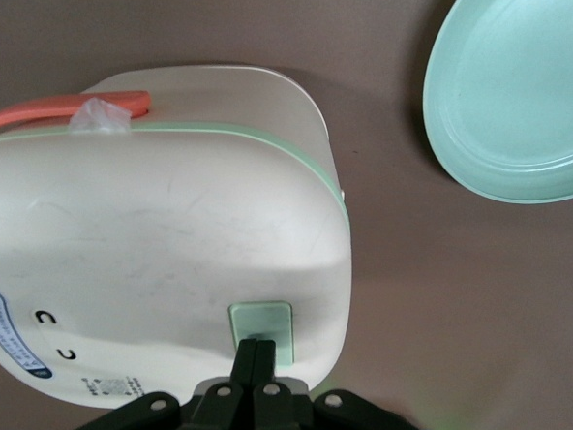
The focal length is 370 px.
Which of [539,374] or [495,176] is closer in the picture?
[495,176]

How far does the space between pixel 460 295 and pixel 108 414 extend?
0.377m

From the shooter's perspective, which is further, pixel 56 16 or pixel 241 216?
pixel 56 16

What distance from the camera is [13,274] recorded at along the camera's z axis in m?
0.144

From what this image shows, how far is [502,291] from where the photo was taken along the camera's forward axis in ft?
1.270

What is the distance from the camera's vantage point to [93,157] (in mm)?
132

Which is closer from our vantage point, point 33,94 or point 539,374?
point 33,94

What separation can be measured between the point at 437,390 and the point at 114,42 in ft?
1.749

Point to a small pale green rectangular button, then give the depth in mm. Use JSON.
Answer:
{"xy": [261, 329], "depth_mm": 156}

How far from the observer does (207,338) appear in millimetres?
160

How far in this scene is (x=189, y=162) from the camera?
5.13 inches

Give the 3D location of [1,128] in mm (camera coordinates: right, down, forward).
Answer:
(-120, -36, 155)

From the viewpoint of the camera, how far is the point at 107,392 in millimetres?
188

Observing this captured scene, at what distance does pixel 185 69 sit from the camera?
0.811 ft

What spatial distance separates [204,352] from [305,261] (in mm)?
67

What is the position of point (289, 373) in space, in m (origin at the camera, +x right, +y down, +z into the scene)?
(0.002, 0.076, 0.176)

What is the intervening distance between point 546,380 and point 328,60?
48.2 centimetres

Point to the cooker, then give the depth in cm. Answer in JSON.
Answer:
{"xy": [154, 251], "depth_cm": 13.6}

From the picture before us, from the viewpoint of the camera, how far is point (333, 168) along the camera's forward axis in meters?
0.187
